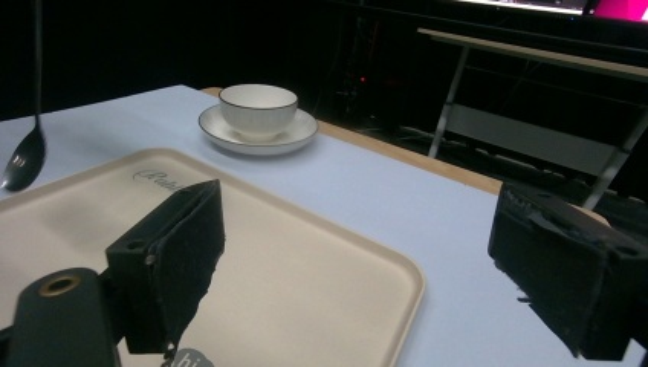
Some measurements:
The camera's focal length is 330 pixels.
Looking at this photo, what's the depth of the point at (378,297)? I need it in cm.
Looks like 28.5 cm.
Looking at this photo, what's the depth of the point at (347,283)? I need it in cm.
Looks like 29.4 cm.
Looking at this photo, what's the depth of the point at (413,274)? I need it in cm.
Looks like 30.6 cm.
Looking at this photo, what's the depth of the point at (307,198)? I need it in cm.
Looks like 40.6 cm.
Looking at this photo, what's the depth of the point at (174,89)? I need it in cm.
Looks like 67.7 cm.
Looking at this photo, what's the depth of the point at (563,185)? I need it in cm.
Looks like 185.9 cm.
